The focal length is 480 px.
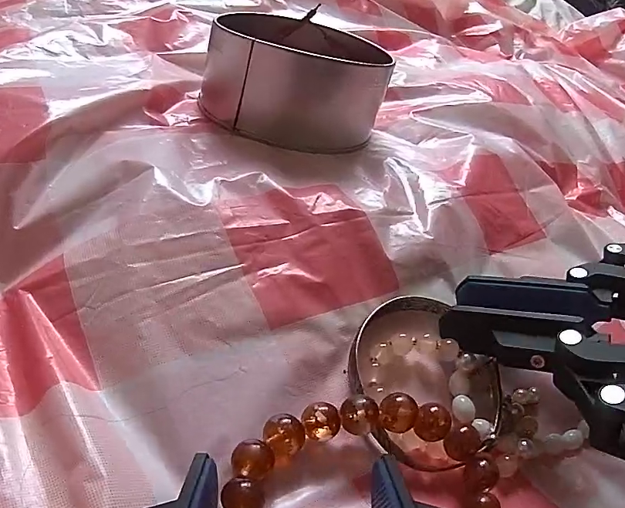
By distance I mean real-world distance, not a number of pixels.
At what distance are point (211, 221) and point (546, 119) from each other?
28.5cm

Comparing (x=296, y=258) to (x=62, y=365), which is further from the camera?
(x=296, y=258)

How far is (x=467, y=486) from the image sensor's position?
0.124m

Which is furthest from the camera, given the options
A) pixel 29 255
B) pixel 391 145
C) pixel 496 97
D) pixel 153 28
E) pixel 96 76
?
pixel 496 97

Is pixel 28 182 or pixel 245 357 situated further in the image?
pixel 28 182

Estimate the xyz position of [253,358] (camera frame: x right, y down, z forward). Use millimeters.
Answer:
(-18, 32, 142)

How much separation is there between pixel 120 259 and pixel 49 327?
0.033 m

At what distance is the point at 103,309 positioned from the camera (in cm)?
13.9

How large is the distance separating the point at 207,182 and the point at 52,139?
7.2 cm

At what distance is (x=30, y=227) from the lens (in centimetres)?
15.6

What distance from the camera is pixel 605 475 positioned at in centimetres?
13.9

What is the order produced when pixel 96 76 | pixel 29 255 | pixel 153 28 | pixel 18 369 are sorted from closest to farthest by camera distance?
pixel 18 369 < pixel 29 255 < pixel 96 76 < pixel 153 28

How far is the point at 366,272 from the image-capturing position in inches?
6.93

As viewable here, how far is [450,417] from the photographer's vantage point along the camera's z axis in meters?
0.134

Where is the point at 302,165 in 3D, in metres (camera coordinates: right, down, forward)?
(-0.004, -0.040, 0.212)

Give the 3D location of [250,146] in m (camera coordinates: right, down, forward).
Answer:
(-0.028, -0.051, 0.216)

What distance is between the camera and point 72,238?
0.509ft

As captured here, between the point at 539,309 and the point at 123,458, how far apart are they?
0.146 metres

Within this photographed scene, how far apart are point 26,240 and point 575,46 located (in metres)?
0.868

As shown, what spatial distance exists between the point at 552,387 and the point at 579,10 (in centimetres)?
106.2

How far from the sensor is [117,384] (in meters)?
0.121

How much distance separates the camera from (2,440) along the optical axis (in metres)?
0.098

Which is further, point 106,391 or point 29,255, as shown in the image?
point 29,255
